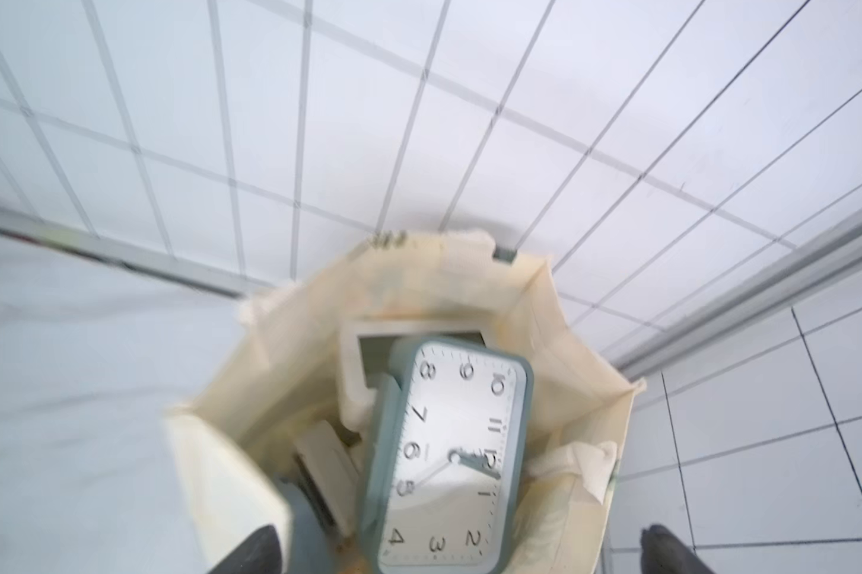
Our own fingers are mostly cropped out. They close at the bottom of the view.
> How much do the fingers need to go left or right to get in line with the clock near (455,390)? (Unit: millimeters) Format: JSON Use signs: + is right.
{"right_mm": -8}
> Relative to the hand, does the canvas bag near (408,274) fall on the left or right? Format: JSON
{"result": "left"}
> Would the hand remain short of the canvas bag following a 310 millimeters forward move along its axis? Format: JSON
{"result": false}
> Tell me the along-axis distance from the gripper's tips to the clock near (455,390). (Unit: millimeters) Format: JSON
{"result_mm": 157}
